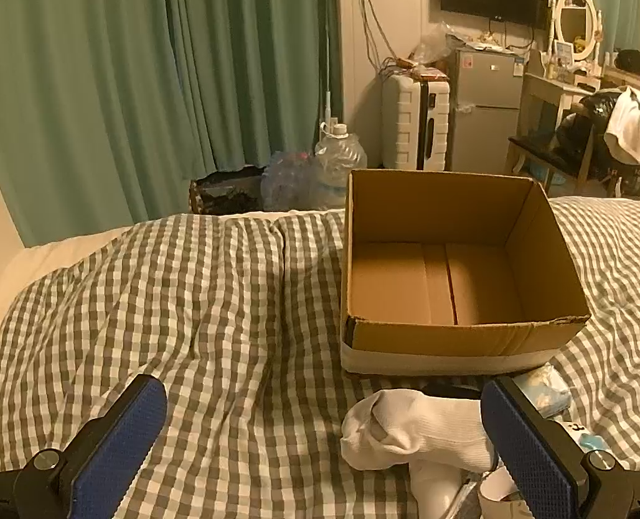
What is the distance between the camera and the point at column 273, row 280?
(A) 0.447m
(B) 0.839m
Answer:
(A)
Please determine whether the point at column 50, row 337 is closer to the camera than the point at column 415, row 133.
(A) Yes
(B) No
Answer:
(A)
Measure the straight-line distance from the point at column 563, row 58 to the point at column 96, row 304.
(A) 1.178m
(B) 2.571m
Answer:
(B)
